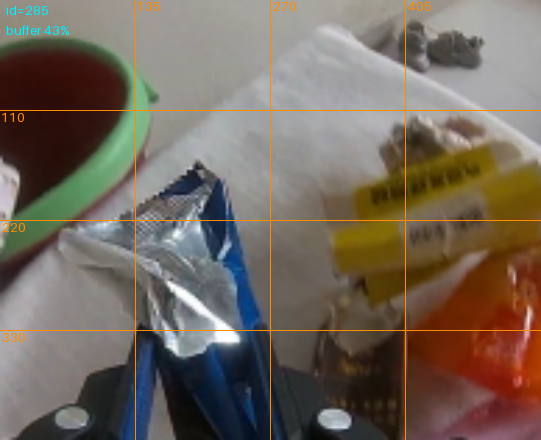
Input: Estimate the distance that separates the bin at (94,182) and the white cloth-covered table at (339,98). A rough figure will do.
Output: ~20 centimetres
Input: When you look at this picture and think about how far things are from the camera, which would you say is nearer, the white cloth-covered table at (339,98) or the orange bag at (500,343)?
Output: the orange bag
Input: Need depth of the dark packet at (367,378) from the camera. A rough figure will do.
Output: ~20 centimetres
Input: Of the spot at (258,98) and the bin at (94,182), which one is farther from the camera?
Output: the spot at (258,98)
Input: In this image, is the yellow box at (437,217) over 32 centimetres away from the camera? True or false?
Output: false
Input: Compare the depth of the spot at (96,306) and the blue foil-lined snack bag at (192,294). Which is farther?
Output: the spot at (96,306)
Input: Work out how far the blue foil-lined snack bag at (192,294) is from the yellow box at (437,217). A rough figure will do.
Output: ~13 centimetres
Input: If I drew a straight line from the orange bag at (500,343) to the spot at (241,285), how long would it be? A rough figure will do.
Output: ~14 centimetres
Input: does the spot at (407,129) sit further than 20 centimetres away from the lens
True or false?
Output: true
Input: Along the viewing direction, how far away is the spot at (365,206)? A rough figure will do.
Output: ~21 centimetres
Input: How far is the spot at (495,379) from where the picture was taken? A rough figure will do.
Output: ~17 centimetres
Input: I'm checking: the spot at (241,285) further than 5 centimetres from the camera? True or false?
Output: true
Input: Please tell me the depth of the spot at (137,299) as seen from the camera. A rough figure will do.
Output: ~11 centimetres
